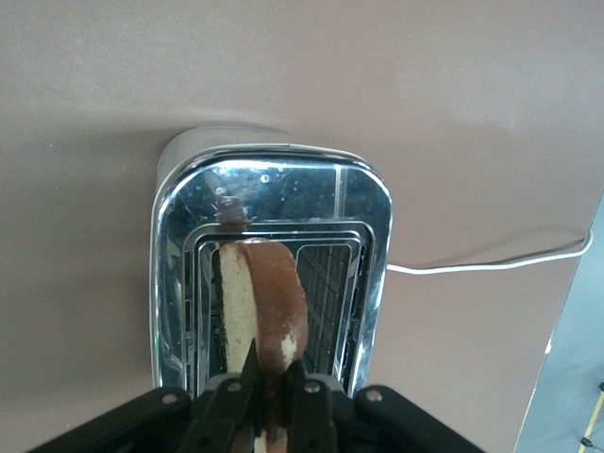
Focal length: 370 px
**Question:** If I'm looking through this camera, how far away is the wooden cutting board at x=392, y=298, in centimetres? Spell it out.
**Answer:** not in this picture

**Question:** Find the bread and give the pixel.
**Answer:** x=260, y=302

